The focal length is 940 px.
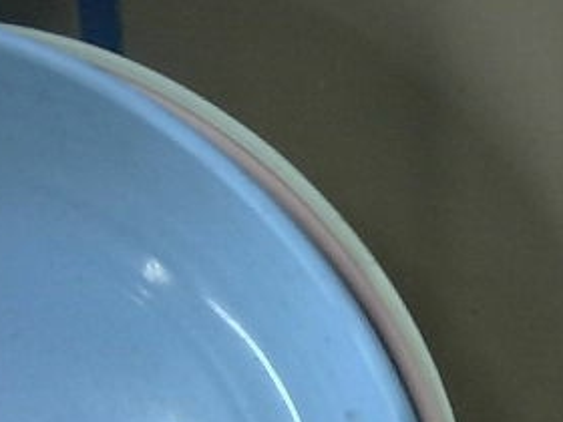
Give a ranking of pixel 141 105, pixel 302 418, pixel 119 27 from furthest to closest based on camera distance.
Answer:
pixel 119 27 → pixel 302 418 → pixel 141 105

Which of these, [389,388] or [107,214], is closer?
[389,388]

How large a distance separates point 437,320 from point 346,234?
39 mm

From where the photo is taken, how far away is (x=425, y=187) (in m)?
0.188

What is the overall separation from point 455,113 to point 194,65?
55mm

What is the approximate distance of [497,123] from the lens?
0.598 ft

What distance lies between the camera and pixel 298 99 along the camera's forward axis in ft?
0.632

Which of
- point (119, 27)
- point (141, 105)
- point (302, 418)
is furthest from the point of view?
point (119, 27)

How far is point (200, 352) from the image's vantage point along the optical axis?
18.6 centimetres

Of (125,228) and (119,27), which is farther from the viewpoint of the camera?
(119,27)

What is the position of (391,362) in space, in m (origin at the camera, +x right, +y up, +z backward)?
(0.019, -0.026, -0.160)

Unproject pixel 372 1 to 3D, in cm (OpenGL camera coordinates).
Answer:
(1.8, 4.1, -18.5)

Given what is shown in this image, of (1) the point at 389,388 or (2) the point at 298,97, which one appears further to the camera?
(2) the point at 298,97

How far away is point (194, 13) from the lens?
0.196m

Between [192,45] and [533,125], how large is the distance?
71mm

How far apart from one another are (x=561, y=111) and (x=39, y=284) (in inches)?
4.26

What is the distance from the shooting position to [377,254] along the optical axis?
194 mm

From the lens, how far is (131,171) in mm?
173

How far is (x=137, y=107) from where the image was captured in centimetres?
16.0

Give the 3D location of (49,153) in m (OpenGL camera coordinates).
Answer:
(-0.042, 0.010, -0.176)

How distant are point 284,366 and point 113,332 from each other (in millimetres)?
36

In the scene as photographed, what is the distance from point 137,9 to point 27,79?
4.2cm

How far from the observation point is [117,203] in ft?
0.586
